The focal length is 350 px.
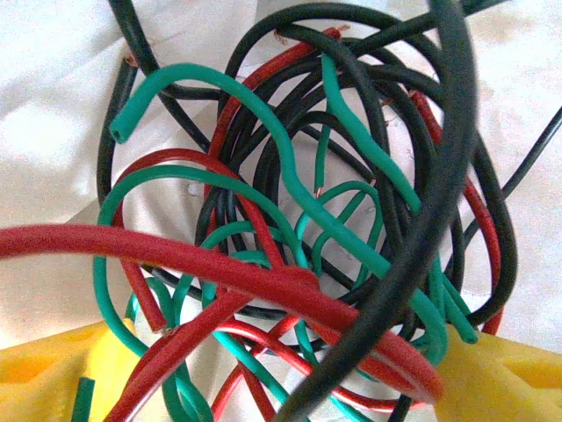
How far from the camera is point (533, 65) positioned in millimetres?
150

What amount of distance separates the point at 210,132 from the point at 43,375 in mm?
86

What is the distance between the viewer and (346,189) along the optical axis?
0.11 m

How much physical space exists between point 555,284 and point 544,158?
50mm

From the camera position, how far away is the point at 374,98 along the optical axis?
0.248 feet

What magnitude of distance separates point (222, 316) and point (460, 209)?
0.331 ft

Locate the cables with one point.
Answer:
(307,202)

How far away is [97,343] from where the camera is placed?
7.7cm

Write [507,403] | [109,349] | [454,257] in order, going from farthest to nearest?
[454,257], [109,349], [507,403]

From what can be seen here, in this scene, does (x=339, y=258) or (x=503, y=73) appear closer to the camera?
(x=339, y=258)

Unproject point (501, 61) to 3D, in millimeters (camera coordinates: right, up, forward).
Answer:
(99, 66, 149)

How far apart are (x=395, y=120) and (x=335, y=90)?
0.07 m

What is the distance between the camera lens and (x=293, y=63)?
3.37 inches

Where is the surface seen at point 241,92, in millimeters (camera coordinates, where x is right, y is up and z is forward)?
(-7, 25, 71)

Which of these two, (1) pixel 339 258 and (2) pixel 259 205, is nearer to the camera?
(2) pixel 259 205

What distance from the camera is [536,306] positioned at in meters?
0.11

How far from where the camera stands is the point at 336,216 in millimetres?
117

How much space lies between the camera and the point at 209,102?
0.13m
